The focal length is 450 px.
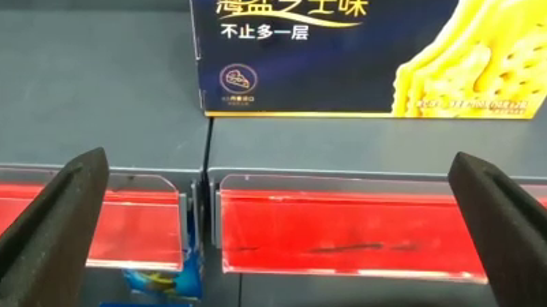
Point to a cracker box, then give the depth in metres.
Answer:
[389, 22], 0.190 metres

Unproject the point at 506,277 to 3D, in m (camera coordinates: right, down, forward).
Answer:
(0.052, 0.028, 0.100)

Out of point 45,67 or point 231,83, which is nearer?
point 231,83

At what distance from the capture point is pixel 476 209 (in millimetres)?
113

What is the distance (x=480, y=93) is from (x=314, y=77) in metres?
0.080

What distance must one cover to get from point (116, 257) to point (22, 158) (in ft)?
0.210

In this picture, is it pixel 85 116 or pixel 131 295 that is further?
pixel 131 295

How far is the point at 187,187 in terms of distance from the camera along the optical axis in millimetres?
204

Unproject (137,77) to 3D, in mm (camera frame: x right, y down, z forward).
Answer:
(-76, -42, 246)

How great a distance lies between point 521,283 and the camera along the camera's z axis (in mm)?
94

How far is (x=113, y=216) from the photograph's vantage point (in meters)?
0.200

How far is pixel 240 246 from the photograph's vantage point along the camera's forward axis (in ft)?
0.672

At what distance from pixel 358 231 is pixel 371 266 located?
2.1 cm

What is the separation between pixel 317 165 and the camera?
206 millimetres

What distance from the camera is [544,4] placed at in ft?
0.608

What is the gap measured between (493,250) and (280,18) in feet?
0.405

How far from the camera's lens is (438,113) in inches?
8.92

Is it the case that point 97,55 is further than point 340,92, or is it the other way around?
point 97,55
